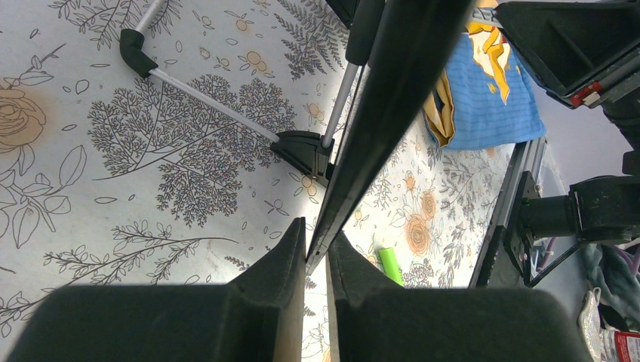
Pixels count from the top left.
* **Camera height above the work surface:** 7.2 in
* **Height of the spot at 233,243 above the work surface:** 0.0 in
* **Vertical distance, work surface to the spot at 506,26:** 4.7 in
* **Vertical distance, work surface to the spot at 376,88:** 6.2 in
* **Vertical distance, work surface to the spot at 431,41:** 6.6 in
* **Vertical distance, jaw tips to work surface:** 2.7 in
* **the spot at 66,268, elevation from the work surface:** 0.0 in
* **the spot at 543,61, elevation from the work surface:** 5.2 in
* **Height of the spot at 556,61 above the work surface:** 5.5 in
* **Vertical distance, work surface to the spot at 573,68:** 5.8 in
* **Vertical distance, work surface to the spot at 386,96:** 6.3 in
